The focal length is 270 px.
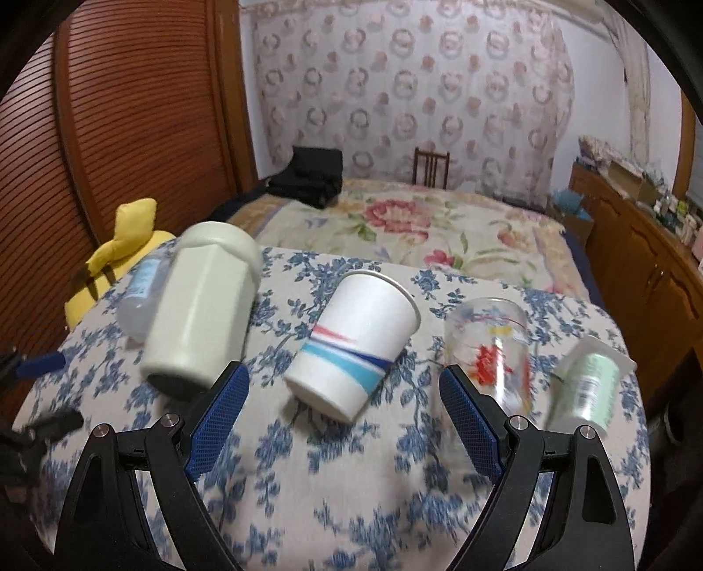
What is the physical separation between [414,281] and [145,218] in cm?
62.6

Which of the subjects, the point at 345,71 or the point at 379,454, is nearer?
the point at 379,454

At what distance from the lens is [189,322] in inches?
5.86

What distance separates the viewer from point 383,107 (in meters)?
1.50

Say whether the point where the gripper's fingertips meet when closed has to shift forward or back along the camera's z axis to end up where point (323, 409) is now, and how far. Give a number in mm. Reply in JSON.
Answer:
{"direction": "forward", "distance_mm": 21}

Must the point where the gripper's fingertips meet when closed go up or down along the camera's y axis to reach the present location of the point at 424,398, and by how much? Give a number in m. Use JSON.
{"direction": "down", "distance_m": 0.040}

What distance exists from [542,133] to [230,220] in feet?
6.32

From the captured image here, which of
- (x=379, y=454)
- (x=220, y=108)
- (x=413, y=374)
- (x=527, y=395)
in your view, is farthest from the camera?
(x=220, y=108)

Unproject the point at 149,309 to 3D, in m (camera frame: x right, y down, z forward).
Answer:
(-0.179, 0.017, 0.201)

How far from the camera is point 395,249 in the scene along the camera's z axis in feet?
2.64

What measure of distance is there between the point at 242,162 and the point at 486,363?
4.959 ft

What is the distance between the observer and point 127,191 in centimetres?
61.4

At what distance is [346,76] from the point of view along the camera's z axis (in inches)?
55.47

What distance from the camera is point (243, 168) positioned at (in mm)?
1311

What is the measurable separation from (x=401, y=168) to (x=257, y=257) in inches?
71.56

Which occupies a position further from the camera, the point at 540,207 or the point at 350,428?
the point at 540,207

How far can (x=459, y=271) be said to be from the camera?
2.330 ft

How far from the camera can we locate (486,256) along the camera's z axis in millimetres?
757

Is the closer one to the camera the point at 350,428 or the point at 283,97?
the point at 350,428

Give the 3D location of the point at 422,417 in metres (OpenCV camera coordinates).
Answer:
(0.054, 0.087, 0.166)

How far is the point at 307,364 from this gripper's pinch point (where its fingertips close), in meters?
0.03

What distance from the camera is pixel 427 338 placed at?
8.59 inches

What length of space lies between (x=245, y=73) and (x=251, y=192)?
4.342 feet

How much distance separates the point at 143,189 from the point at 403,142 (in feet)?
5.24

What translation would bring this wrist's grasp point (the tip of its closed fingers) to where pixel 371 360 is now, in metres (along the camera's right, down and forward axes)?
(0.014, 0.003, 0.022)

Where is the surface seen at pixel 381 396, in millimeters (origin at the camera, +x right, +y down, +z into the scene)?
(26, 75, 181)

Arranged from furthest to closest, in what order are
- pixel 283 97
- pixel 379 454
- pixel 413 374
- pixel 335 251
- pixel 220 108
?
pixel 283 97 → pixel 220 108 → pixel 335 251 → pixel 413 374 → pixel 379 454
